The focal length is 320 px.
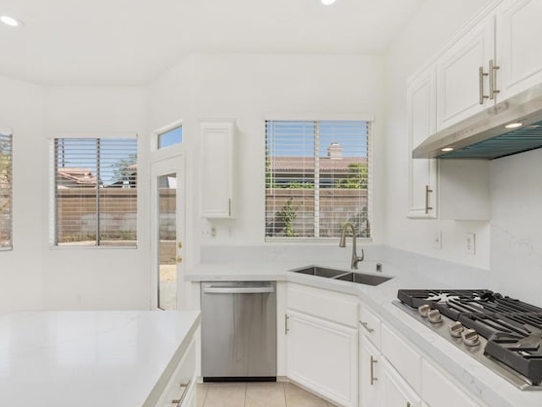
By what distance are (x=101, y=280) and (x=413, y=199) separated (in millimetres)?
3703

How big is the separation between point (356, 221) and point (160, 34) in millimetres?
2519

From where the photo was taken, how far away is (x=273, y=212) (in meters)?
3.18

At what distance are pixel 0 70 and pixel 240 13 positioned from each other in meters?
2.94

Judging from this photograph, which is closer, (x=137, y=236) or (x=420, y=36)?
(x=420, y=36)

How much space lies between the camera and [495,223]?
5.68ft

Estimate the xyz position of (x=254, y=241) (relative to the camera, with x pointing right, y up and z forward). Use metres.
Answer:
(-0.16, -0.37, 3.15)

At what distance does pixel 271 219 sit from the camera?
10.4ft

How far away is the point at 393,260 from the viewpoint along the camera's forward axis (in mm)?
2884

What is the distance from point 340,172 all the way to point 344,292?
141 centimetres

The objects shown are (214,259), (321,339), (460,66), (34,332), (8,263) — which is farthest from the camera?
(8,263)

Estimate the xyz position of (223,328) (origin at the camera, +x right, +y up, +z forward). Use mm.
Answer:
(-368, -962, 2491)

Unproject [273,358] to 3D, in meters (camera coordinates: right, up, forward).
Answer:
(0.02, -1.21, 2.52)

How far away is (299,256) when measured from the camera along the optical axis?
10.1 feet

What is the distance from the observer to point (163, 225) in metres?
3.64

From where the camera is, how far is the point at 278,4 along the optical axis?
2452 mm

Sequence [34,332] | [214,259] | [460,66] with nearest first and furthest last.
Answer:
[34,332], [460,66], [214,259]

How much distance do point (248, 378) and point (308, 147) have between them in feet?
6.94

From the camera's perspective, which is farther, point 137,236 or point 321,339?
point 137,236

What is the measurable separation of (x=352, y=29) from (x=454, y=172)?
1696 mm

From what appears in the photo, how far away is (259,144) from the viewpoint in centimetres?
317

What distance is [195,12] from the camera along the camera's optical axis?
2.57 metres
